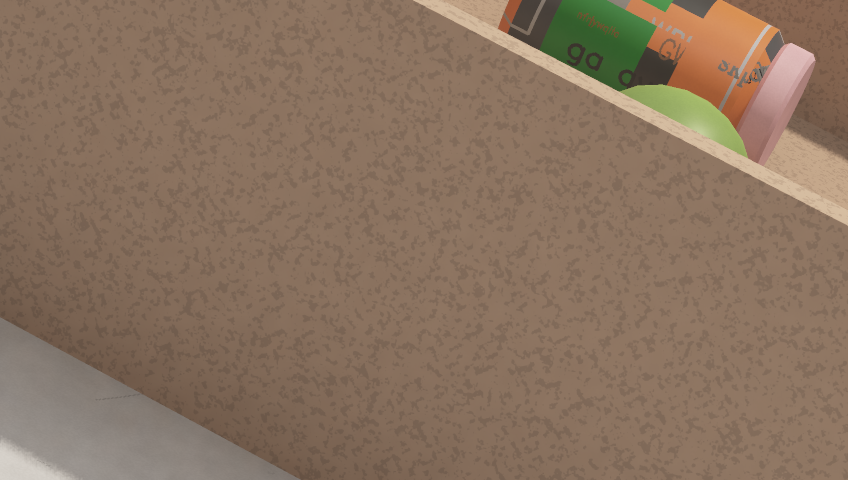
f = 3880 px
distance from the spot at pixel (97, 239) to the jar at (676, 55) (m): 0.4
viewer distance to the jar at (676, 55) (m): 1.7
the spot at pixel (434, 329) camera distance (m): 1.3
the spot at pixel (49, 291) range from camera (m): 1.3
